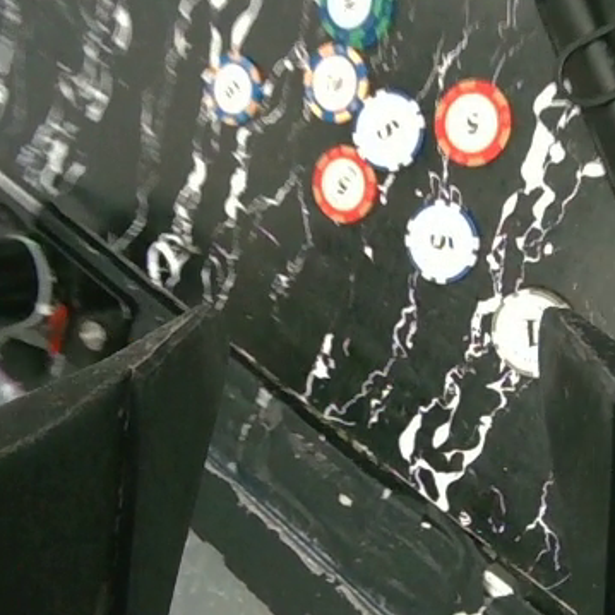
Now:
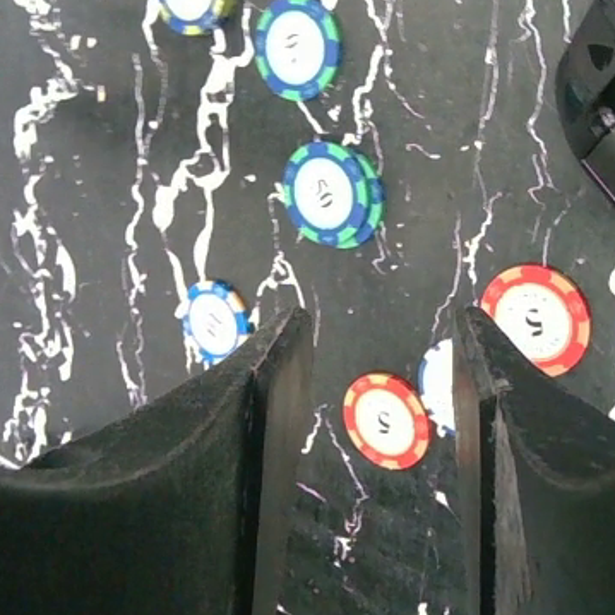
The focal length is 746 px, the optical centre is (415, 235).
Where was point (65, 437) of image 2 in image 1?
[78, 171]
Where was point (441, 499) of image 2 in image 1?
[368, 253]
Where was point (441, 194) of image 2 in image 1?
[435, 19]
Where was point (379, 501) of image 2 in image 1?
[321, 249]
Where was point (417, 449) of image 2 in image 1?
[361, 209]
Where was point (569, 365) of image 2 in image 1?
[488, 160]
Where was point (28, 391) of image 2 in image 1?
[53, 124]
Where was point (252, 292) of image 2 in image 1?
[271, 68]
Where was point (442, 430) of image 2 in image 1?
[384, 198]
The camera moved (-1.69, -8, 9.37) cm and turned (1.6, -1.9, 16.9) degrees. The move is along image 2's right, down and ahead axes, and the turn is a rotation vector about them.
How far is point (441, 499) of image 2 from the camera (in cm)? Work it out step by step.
In image 1: (368, 253)
Lens distortion: small
Without the rotation = (368, 253) rotated by (-1.6, 1.9, -16.9) degrees = (403, 283)
Shift in y = 283 - 499 = -216 px
Pixels from centre = 283 - 235 = 48 px
Depth = (focal length × move down - pixels from centre × move ahead) / shift = (746 × (-8) - 48 × 9.37) / (-216) = (-5968 - 449.76) / (-216) = -6417.76 / (-216) = 29.7 cm
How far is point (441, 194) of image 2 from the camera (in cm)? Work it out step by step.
In image 1: (435, 19)
Lens distortion: small
Without the rotation = (435, 19) rotated by (-1.6, 1.9, -16.9) degrees = (399, 41)
Shift in y = 41 - 194 = -153 px
Pixels from centre = 41 - 235 = -194 px
Depth = (focal length × move down - pixels from centre × move ahead) / shift = (746 × (-8) - (-194) × 9.37) / (-153) = (-5968 - (-1817.78)) / (-153) = -4150.22 / (-153) = 27.1 cm
